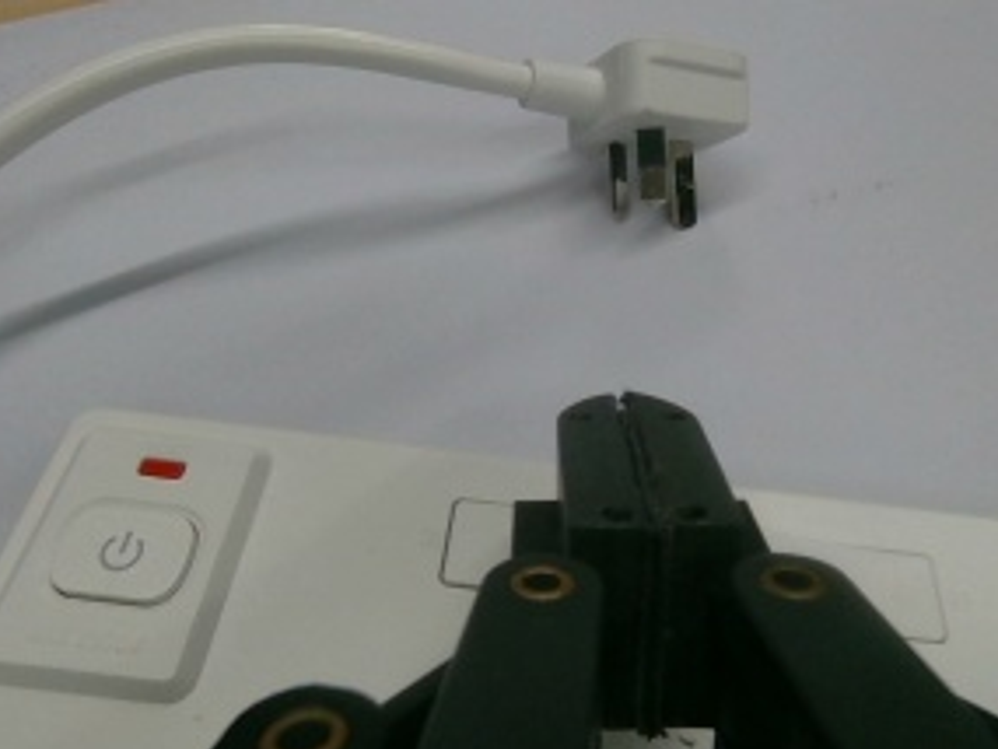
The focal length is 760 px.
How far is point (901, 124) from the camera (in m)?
0.223
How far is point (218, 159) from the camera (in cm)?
19.2
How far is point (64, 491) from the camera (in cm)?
11.0
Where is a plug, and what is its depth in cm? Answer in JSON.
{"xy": [653, 99], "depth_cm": 16.5}
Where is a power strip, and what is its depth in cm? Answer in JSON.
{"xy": [236, 565], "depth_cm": 10.8}
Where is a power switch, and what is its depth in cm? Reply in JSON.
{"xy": [127, 544], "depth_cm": 10.5}
